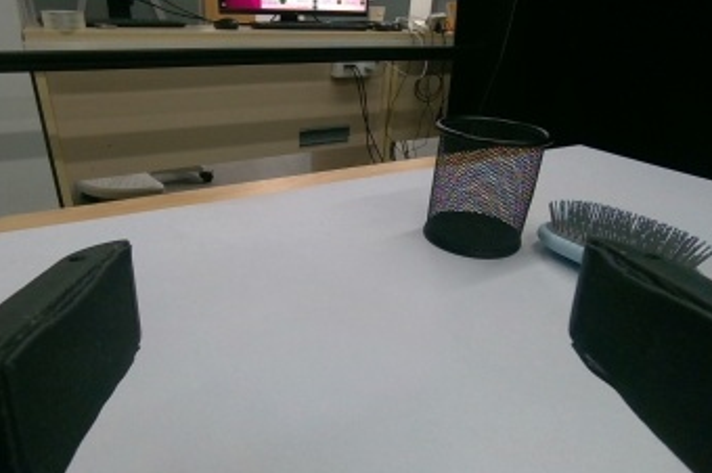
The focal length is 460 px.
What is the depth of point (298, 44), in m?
1.466
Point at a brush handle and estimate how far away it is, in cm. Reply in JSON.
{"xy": [553, 241], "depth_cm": 36.9}
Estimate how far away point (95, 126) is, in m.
1.333
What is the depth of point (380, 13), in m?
2.004
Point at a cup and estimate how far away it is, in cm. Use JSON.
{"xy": [488, 158], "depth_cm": 33.7}
